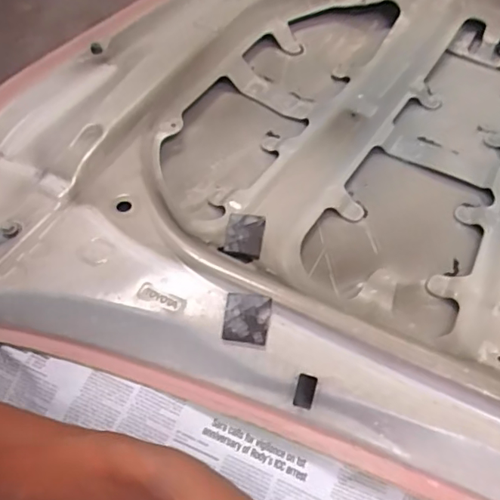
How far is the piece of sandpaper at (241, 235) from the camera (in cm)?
57.3
